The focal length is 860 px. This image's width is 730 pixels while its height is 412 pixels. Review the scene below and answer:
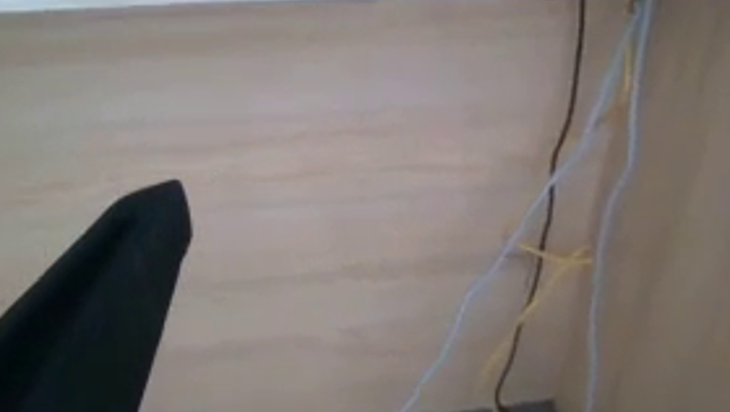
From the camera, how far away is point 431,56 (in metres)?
0.878

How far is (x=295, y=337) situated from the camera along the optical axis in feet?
3.669

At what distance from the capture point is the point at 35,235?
0.955 m

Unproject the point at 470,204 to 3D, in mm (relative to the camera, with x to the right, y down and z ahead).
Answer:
(124, -1, 1012)

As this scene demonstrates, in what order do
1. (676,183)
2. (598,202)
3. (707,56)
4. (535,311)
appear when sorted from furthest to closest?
(535,311) > (598,202) > (676,183) > (707,56)

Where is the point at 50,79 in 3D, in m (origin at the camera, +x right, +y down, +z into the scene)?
(-0.283, -0.114, 0.840)

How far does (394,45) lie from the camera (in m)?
0.866

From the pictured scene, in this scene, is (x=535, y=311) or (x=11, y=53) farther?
(x=535, y=311)

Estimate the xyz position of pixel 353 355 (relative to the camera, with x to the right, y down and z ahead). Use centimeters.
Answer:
(-1.3, 19.7, 115.5)

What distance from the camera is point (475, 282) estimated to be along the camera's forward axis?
1090mm

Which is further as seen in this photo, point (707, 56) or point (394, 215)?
point (394, 215)

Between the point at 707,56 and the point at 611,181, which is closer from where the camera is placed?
the point at 707,56

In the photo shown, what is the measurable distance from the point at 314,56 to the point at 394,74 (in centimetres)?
8.3

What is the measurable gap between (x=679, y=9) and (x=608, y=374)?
1.494 feet

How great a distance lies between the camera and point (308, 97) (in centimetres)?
88.9

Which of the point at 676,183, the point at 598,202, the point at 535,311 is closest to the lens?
the point at 676,183

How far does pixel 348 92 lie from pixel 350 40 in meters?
0.059

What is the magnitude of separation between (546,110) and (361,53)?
0.217 m

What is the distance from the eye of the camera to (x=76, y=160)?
89.9 cm

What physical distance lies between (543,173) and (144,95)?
1.435 feet

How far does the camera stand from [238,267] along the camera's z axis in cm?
102.5

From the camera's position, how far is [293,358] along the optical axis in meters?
1.141

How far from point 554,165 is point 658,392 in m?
0.273
